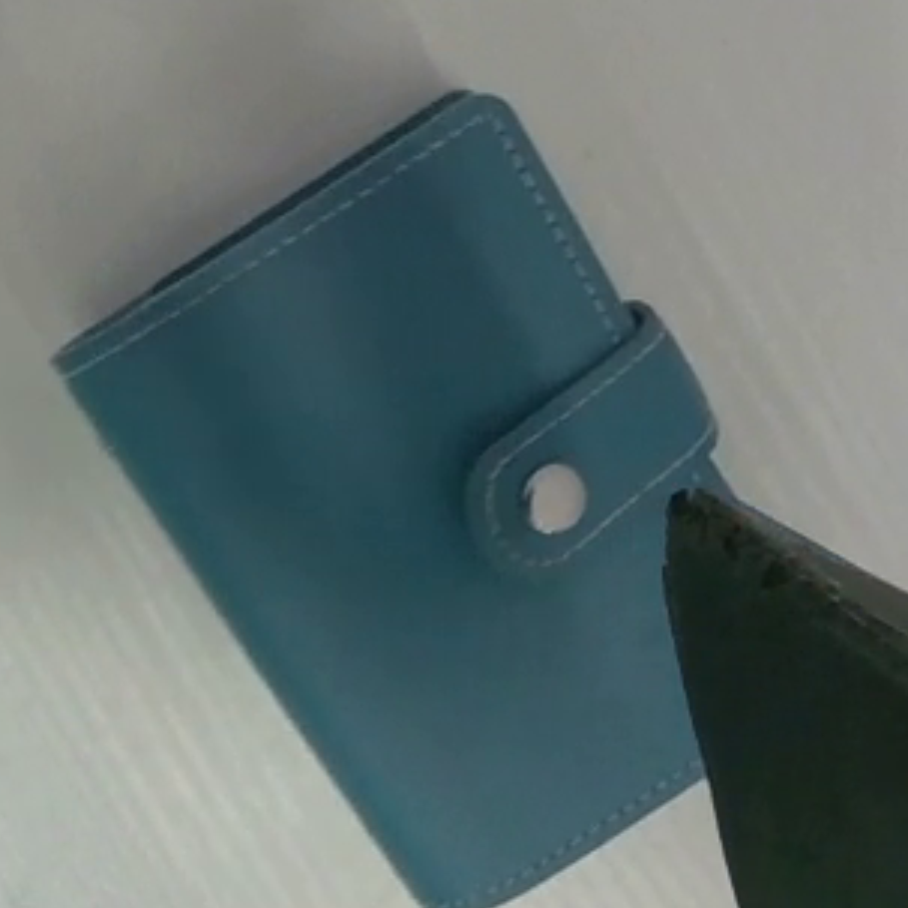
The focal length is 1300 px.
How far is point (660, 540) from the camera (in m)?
0.187
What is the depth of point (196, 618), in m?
0.205
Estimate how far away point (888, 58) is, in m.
0.214
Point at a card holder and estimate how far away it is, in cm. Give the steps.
Position in the image: (403, 424)
Endpoints: (267, 209), (665, 797)
Apparent size = √((665 − 267)² + (797 − 209)²) = 710 px
Physical size ≈ 10.5 cm
Depth = focal length × physical size ÷ apparent size = 1300 × 10.5 ÷ 710 = 19.2 cm
